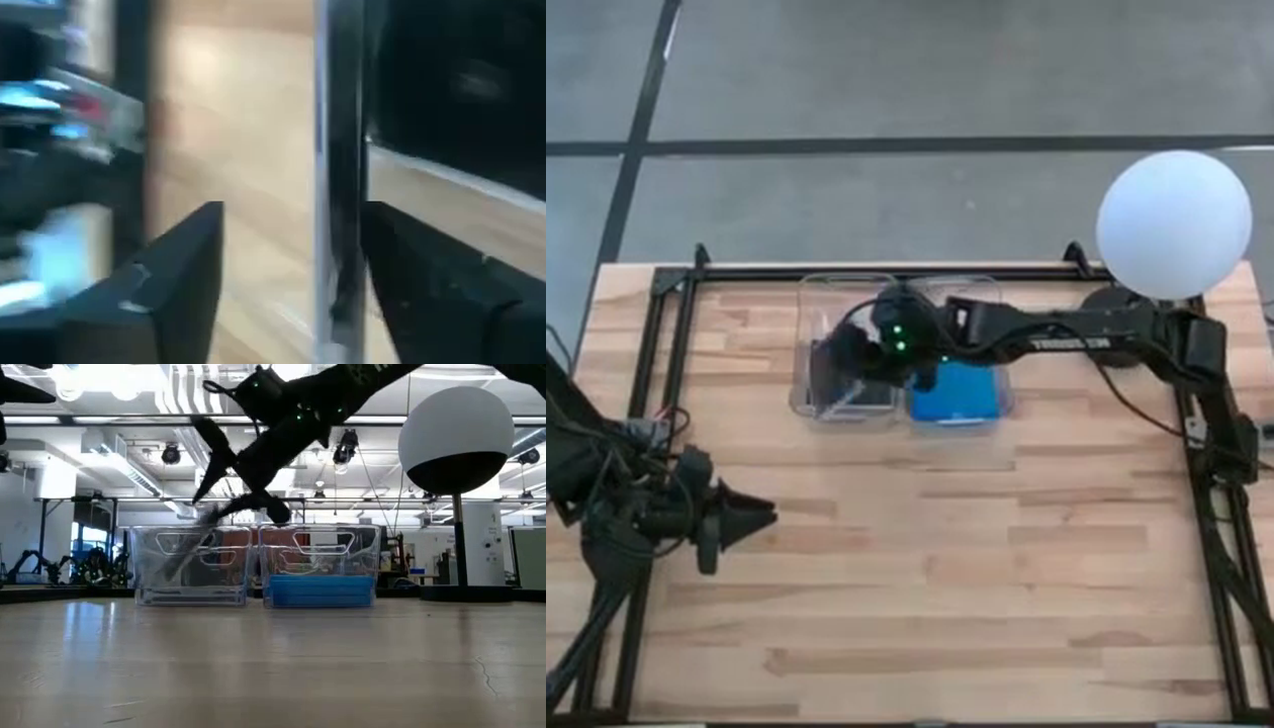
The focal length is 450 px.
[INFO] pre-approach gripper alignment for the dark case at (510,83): 9.9 centimetres to the right; 1.6 centimetres up
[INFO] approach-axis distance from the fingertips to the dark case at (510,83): 9.7 centimetres
